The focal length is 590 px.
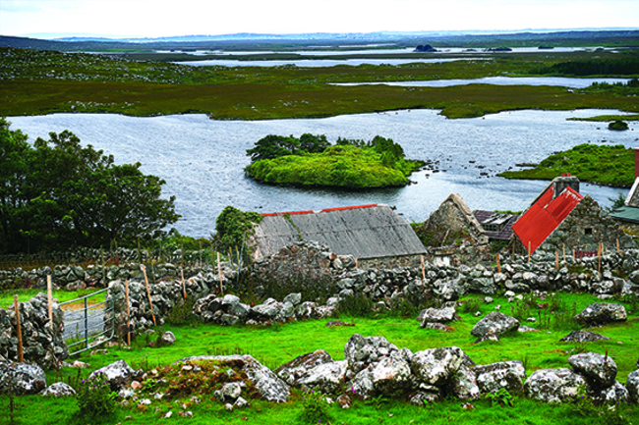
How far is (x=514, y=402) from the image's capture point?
11.0 meters

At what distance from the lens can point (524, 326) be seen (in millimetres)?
16484

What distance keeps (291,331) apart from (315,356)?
5416mm

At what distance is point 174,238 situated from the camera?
44906 millimetres

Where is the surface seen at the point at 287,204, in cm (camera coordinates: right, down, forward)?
(-409, -101, 7550)

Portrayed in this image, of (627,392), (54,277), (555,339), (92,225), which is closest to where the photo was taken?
(627,392)

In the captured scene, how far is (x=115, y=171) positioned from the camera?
38.8 meters

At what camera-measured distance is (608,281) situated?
20000 mm

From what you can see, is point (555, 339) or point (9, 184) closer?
point (555, 339)

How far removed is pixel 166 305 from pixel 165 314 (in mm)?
329

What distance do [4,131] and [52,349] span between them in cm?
2685

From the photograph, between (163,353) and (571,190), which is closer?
(163,353)

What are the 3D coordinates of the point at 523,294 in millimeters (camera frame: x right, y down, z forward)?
(6960, 2817, 20125)

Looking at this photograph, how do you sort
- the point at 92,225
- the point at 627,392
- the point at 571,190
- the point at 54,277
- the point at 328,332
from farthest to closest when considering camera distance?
the point at 92,225 > the point at 571,190 > the point at 54,277 > the point at 328,332 > the point at 627,392

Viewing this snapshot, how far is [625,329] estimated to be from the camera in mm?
15180

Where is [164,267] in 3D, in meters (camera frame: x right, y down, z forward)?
(-6.14, 2.18, 23.38)

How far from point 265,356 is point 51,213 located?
26.2 metres

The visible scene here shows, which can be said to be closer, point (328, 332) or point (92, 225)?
point (328, 332)

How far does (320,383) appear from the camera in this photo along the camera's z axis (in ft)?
38.7

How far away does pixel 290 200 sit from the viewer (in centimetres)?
7775

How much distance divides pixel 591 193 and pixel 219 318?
226 ft

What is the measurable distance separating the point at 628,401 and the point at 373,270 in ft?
41.4

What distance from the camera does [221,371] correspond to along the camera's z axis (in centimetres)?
1198
